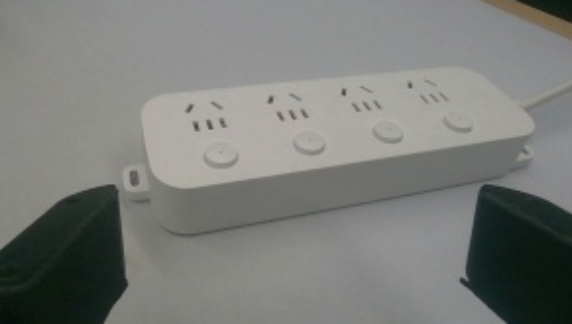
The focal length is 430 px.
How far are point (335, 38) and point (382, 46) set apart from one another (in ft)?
0.12

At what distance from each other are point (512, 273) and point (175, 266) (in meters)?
0.13

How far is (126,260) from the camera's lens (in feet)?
0.57

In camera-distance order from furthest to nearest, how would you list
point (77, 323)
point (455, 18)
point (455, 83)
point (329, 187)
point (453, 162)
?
point (455, 18) > point (455, 83) > point (453, 162) > point (329, 187) > point (77, 323)

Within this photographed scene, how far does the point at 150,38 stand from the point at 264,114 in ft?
0.49

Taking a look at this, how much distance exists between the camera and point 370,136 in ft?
0.68

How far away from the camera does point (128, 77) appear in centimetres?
27.1

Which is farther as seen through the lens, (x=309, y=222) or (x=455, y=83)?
(x=455, y=83)

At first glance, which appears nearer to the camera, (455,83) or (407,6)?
(455,83)

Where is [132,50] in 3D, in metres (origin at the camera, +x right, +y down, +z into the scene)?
(-0.108, -0.079, 0.295)

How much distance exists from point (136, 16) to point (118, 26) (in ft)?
0.07

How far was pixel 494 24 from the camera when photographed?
0.40 meters

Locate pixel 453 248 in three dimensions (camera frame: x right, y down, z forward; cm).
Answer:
(7.9, 4.1, 20.9)

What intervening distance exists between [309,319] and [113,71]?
20.2 centimetres

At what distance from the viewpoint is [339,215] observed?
212 mm

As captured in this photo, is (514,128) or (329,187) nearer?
(329,187)

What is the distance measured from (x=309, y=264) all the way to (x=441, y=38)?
0.26 metres

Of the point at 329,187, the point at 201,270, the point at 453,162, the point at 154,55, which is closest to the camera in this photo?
the point at 201,270

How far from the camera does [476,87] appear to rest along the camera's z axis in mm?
255

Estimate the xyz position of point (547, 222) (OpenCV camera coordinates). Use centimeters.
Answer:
(4.8, 1.1, 8.3)

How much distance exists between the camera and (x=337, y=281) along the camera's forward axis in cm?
18.5

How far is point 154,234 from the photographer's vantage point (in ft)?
0.61

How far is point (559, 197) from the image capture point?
0.808 feet
